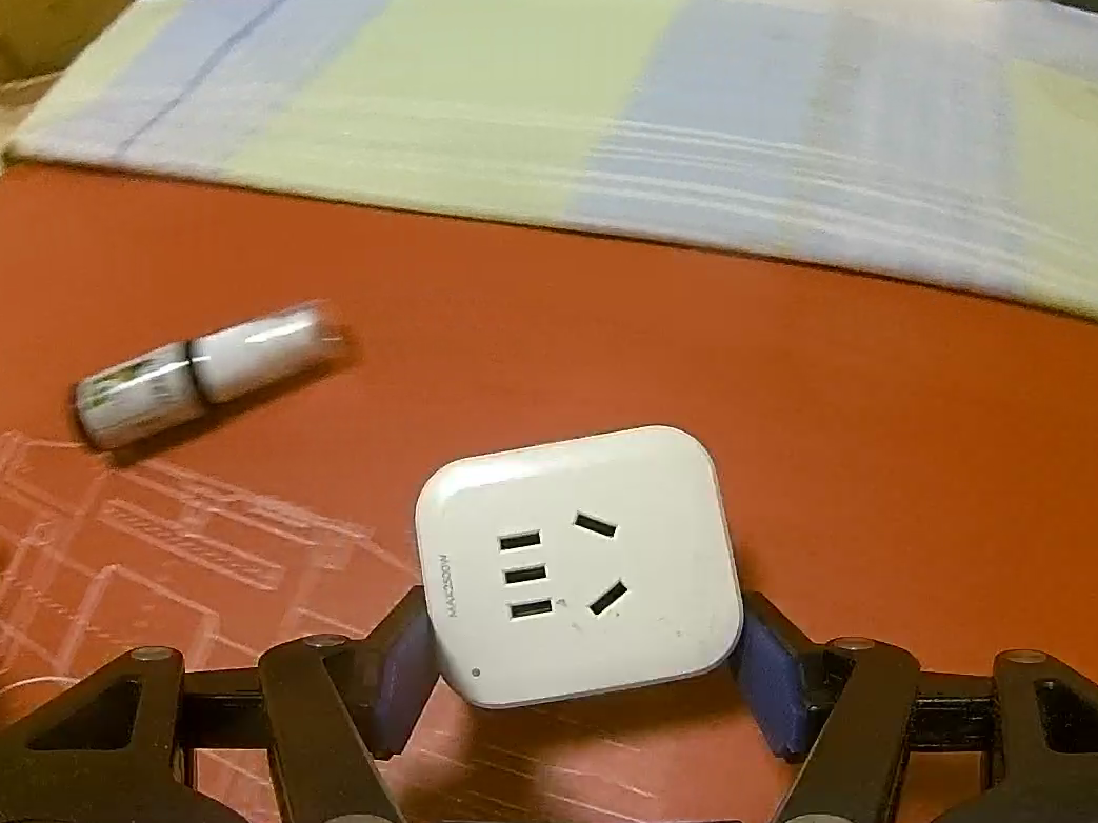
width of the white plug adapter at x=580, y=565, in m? 0.049 meters
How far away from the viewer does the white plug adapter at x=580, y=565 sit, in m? 0.123 meters
